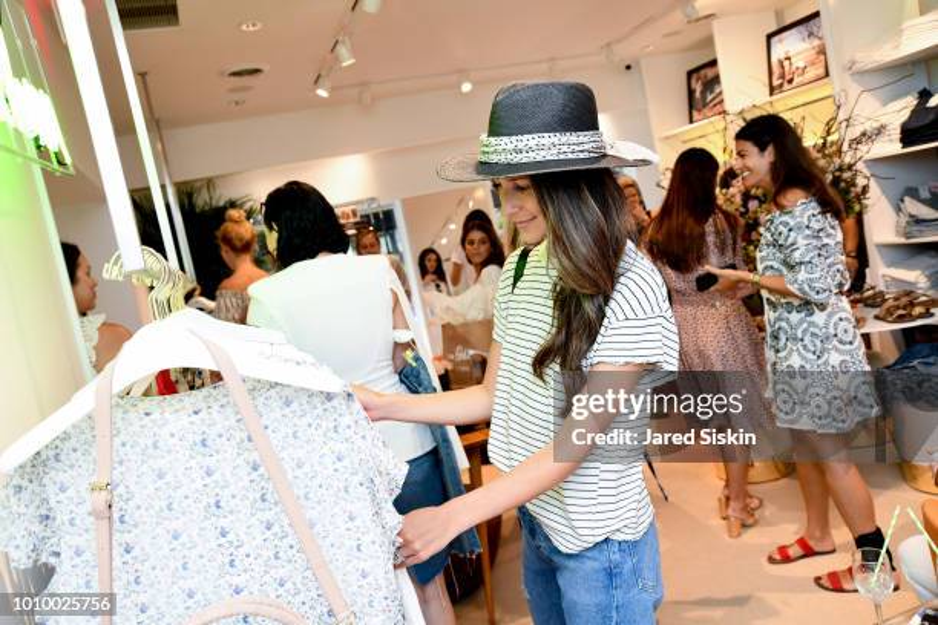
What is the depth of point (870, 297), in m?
3.846
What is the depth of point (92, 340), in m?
2.256
